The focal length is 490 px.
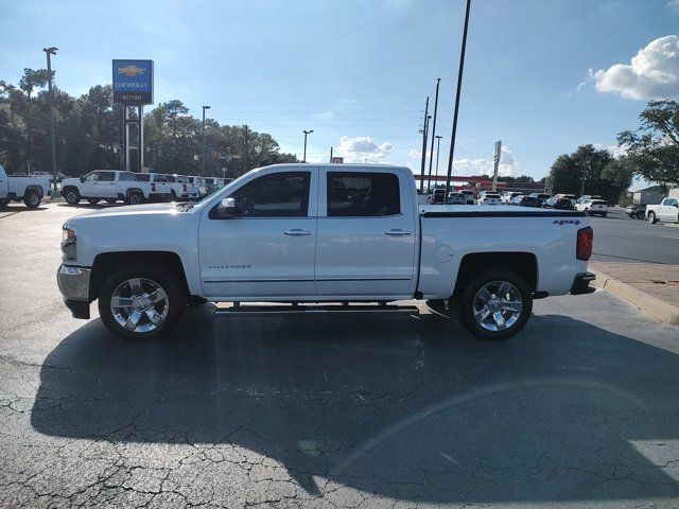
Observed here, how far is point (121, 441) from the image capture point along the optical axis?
3414 millimetres

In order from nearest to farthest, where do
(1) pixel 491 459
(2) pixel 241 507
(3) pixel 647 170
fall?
(2) pixel 241 507, (1) pixel 491 459, (3) pixel 647 170

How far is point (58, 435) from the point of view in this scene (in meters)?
3.48

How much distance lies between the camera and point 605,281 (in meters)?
9.30

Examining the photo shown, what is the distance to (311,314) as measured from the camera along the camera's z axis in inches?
222

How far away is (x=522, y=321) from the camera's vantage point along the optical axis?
19.0ft

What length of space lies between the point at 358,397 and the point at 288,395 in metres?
0.60

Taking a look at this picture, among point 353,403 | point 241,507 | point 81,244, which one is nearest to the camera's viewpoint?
point 241,507

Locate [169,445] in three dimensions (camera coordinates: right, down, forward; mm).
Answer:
(-1172, 1318, 3379)

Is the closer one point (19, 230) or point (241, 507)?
point (241, 507)

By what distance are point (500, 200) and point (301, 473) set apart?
4875cm

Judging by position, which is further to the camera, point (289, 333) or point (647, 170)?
point (647, 170)

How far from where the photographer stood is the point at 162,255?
5.39 metres

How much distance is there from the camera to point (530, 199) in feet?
142

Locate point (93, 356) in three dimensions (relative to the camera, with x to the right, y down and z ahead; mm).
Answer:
(-2491, 1039, 4980)

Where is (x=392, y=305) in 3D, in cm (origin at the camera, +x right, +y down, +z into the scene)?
(63, 62, 593)

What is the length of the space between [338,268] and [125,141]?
133ft

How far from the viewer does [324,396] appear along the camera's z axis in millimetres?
4215

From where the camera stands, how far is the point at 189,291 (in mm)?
5402

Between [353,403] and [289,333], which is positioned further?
[289,333]

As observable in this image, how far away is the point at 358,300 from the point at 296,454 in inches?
97.2

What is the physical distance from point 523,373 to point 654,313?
373 centimetres

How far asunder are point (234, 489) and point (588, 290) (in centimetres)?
473
